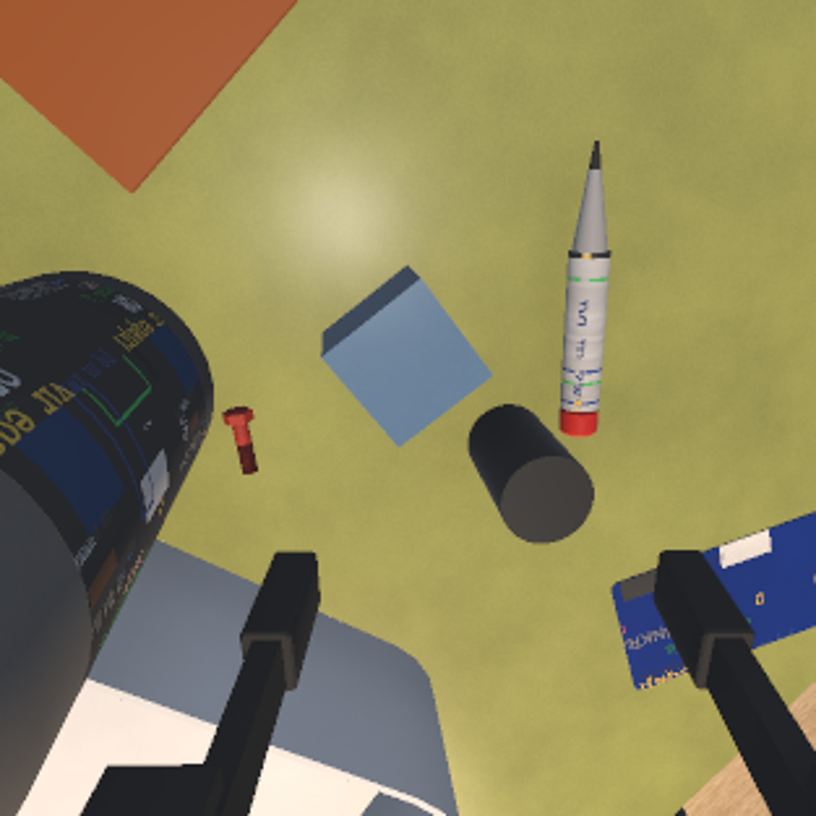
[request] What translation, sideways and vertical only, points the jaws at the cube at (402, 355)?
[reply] Left: 0.02 m, then up: 0.04 m.
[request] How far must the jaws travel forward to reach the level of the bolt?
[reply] About 0.06 m.
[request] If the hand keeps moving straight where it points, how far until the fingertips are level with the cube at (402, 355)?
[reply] About 0.04 m.
